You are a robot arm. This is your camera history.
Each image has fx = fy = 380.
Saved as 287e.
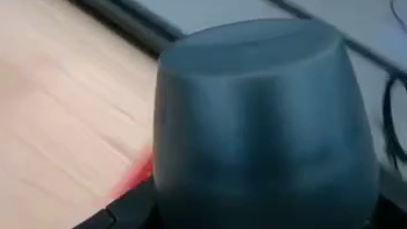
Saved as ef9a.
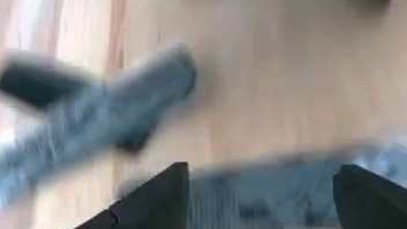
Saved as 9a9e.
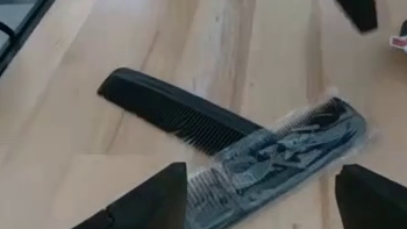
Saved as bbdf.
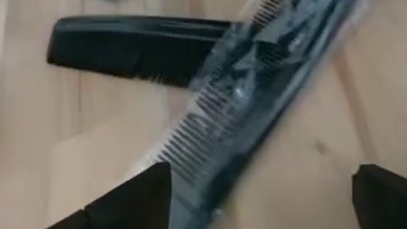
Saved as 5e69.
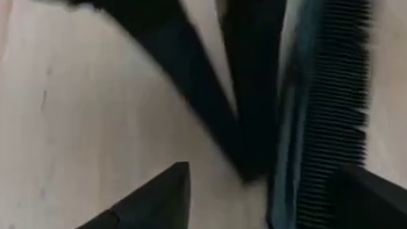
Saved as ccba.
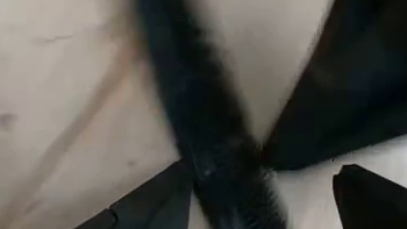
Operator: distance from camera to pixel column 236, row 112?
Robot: ~122 mm
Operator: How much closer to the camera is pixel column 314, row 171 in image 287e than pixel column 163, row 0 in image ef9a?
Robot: 165 mm
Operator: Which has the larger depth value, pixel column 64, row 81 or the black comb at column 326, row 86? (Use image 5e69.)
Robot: pixel column 64, row 81
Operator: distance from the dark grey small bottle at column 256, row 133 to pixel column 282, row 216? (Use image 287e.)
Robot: ~16 mm
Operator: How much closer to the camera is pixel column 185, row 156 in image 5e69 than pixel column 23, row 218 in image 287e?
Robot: 77 mm
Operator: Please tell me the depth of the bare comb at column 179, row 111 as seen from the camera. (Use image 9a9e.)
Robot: ~224 mm
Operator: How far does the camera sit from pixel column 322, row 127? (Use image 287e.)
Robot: ~68 mm
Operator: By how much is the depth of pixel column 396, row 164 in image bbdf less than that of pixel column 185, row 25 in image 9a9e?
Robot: 185 mm
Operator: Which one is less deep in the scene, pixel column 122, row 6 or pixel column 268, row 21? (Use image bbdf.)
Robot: pixel column 268, row 21
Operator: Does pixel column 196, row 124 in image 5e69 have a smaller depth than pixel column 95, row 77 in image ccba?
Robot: nope
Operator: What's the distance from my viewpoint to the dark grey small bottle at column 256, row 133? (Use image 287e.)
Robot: ~66 mm
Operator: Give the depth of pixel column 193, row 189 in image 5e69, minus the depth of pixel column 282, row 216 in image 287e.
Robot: 45 mm
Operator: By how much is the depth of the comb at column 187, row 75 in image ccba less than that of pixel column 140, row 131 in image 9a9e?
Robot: 108 mm
